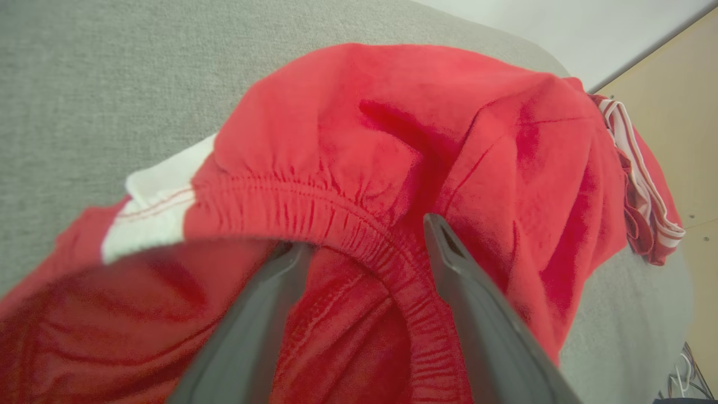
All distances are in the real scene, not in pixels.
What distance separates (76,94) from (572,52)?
1.000 metres

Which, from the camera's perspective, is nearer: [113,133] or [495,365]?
[495,365]

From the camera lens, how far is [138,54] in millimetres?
128

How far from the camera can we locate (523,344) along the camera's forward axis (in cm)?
5.8

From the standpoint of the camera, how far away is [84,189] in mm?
93

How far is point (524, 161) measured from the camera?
0.407 ft

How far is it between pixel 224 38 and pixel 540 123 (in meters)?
0.174

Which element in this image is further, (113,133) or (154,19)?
(154,19)

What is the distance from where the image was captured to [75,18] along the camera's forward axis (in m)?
0.122

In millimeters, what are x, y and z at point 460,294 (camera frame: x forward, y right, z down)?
(74, 27, 28)

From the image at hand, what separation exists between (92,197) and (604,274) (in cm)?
34.6

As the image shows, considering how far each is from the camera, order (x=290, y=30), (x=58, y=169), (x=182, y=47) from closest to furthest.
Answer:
(x=58, y=169) → (x=182, y=47) → (x=290, y=30)

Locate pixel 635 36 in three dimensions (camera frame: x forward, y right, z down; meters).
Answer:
(0.705, 0.743, -0.423)

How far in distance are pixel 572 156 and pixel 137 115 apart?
0.193 m

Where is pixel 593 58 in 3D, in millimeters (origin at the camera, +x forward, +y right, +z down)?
(774, 675, -388)

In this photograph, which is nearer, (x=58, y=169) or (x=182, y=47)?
(x=58, y=169)

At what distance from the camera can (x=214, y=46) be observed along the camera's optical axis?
0.496 ft

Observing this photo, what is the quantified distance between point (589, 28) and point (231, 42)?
88.2 cm

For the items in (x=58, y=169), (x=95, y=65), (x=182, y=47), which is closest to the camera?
(x=58, y=169)

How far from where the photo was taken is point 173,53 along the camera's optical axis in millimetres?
137

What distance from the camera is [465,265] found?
7.9cm

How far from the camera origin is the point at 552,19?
61.4cm

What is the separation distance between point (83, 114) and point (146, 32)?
6.0 cm
